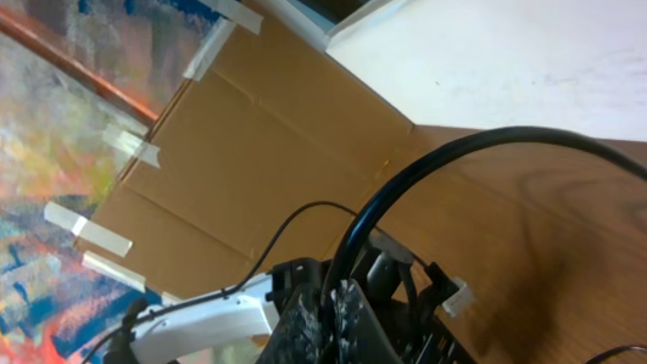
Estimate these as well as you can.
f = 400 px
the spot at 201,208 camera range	109 cm.
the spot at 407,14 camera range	65 cm.
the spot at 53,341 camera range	107 cm.
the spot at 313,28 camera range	107 cm.
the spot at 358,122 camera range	115 cm.
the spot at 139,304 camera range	51 cm.
